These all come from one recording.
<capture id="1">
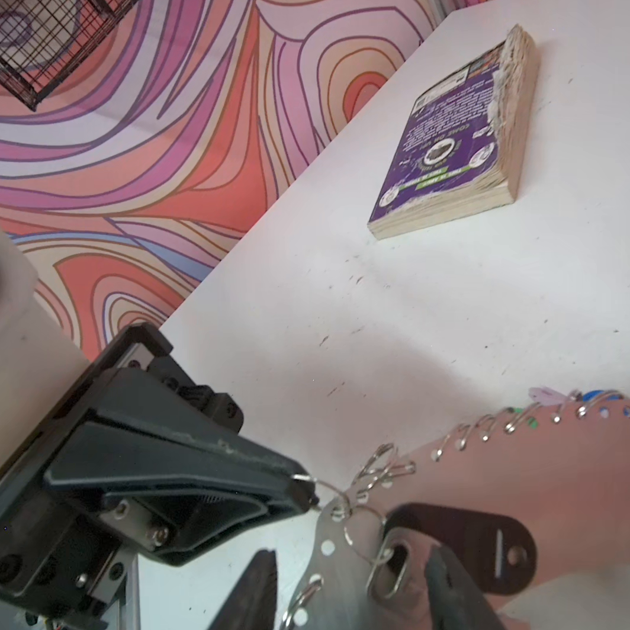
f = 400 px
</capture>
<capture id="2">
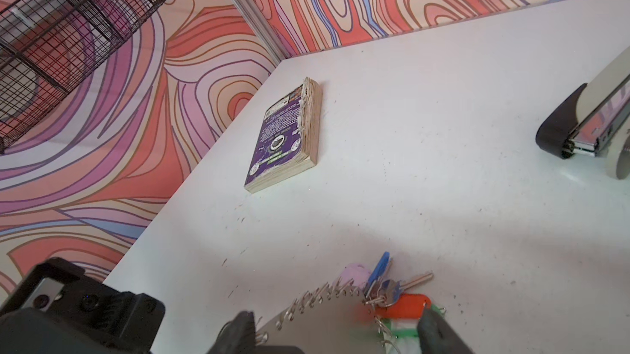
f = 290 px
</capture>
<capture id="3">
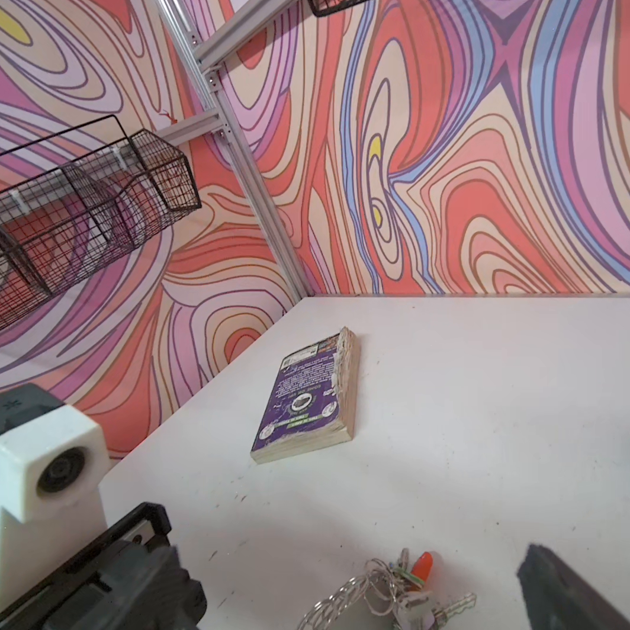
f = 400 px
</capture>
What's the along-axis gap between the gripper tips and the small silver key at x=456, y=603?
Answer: 11.5 cm
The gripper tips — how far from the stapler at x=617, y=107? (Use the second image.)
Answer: 27.4 cm
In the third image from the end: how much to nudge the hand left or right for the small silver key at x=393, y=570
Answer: 1.5 cm right
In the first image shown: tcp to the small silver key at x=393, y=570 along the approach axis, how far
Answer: 1.5 cm
